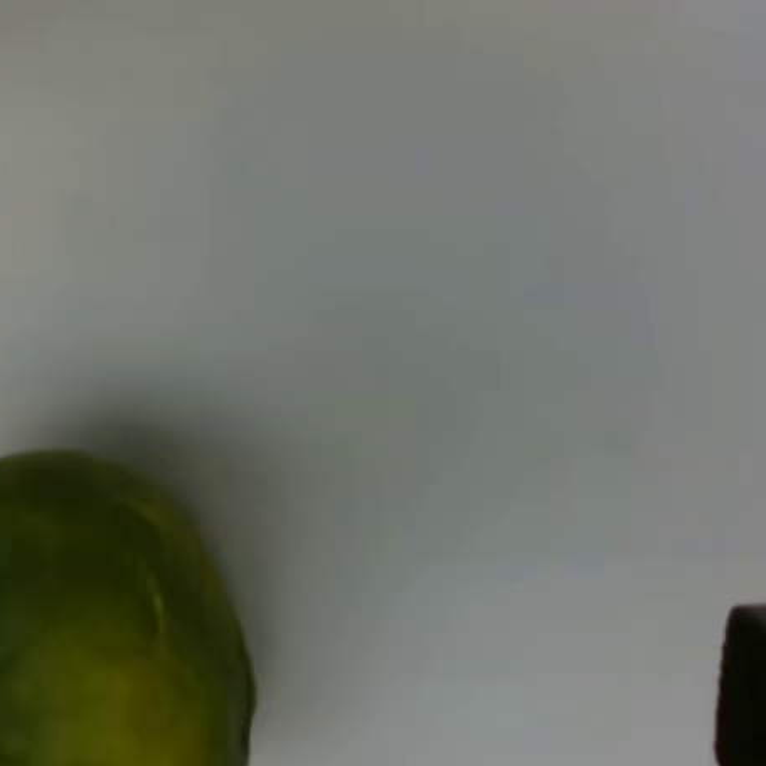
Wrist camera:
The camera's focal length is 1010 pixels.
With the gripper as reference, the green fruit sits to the left.
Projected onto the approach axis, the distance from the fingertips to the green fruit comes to 5 cm.
